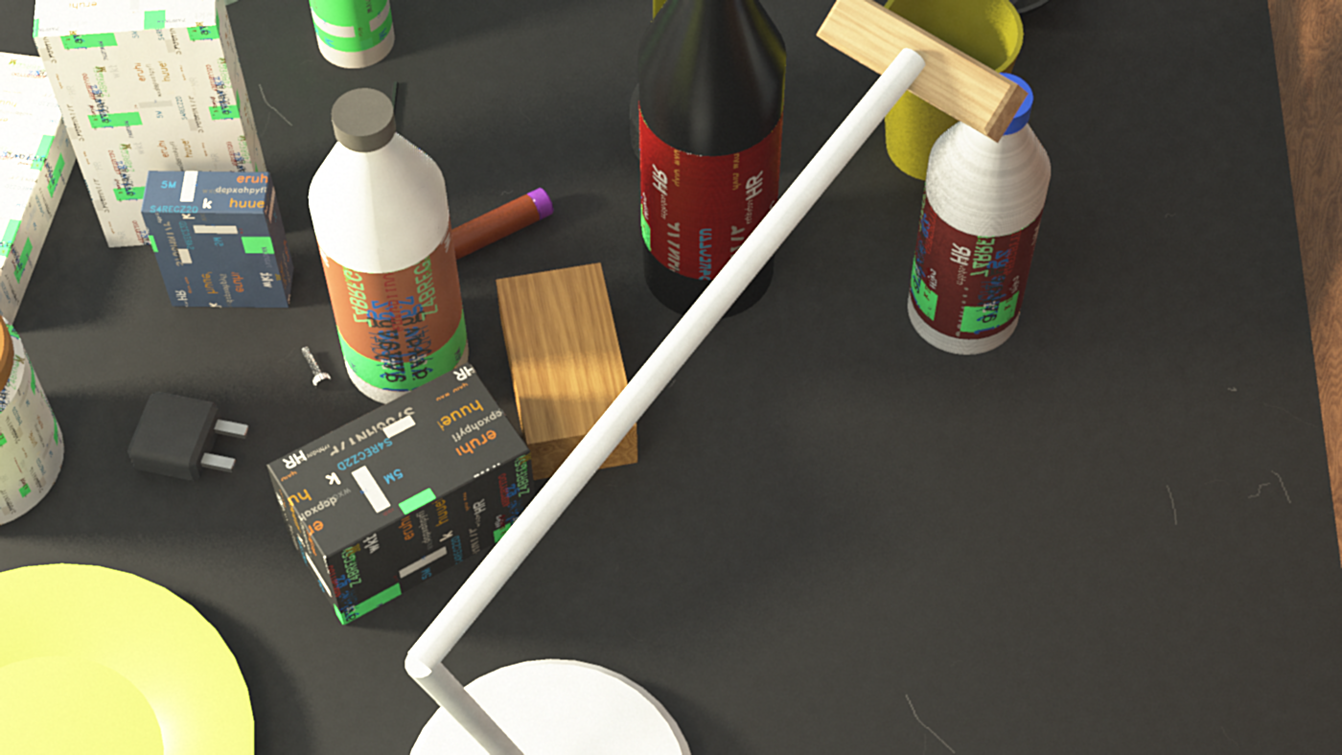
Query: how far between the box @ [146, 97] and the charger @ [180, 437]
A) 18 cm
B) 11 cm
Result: A
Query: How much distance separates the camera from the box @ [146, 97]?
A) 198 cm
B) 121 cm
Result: B
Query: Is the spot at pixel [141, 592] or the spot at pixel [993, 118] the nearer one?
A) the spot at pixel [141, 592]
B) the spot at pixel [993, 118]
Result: B
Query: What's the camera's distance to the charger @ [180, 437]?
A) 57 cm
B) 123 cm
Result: B
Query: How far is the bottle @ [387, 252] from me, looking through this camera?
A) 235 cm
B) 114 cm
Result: B
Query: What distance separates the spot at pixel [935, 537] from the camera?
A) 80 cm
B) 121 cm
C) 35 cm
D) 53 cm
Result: B
